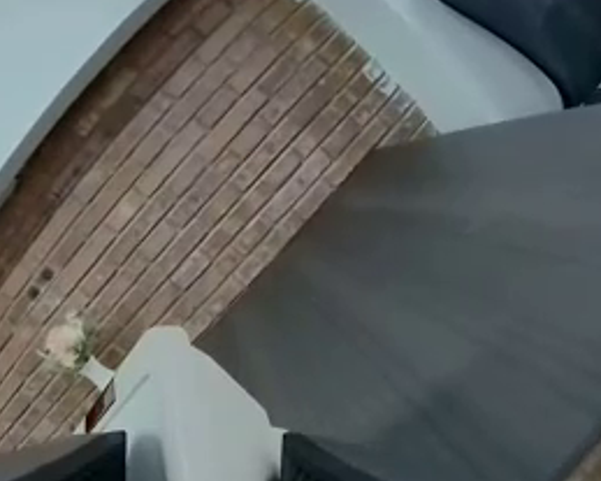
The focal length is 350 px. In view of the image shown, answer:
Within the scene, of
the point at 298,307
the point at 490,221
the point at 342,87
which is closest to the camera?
the point at 490,221

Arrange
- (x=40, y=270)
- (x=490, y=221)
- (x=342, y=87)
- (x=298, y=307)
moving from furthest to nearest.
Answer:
(x=342, y=87) > (x=40, y=270) > (x=298, y=307) > (x=490, y=221)

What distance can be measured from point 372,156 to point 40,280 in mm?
1031

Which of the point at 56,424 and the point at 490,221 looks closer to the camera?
the point at 490,221

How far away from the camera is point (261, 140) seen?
96.9 centimetres

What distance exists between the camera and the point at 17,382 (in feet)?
2.69

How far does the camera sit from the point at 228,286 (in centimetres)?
98.6

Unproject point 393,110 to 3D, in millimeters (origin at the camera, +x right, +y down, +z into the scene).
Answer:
(291, -393, 1072)

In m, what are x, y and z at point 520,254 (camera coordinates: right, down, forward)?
(0.248, 0.012, 0.383)

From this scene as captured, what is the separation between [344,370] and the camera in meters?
0.45

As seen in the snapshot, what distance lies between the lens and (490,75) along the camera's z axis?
90.7 centimetres

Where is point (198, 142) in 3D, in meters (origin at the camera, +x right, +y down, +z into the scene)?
(-0.271, -0.273, 0.919)

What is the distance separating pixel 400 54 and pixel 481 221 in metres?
0.68

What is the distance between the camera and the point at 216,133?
932 mm

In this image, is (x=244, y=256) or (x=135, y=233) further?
(x=244, y=256)

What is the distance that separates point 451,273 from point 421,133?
2.555 feet

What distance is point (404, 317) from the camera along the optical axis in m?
0.45

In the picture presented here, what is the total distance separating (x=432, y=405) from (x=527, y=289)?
0.15 meters

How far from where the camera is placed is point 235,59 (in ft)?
3.03

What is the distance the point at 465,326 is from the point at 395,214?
327 mm

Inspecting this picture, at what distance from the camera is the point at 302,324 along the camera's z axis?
2.036 feet

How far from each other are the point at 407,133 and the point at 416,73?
185 millimetres

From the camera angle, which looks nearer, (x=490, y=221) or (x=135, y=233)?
(x=490, y=221)
